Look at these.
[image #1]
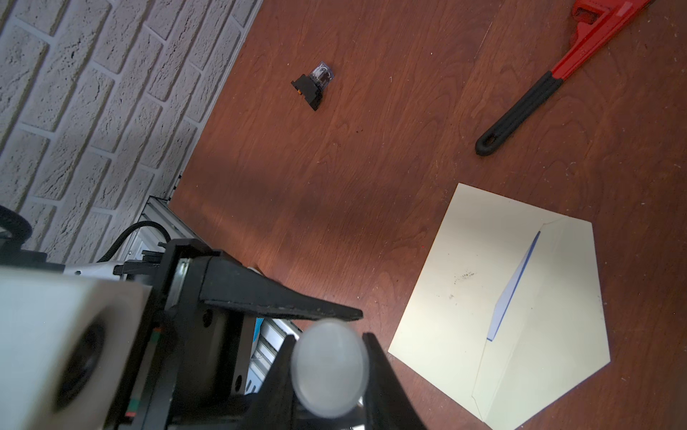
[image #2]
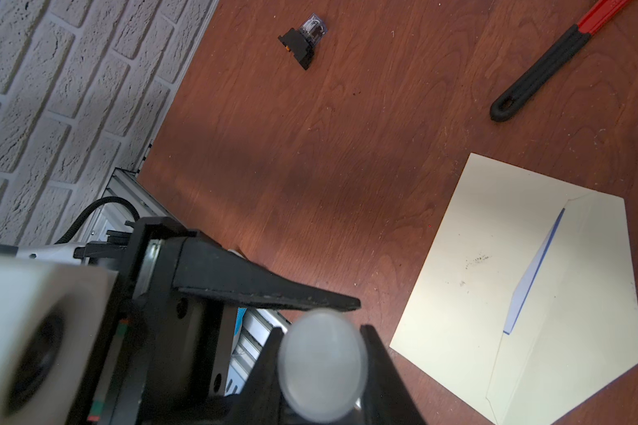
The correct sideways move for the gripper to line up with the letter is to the right.
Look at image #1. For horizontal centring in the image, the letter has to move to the left.
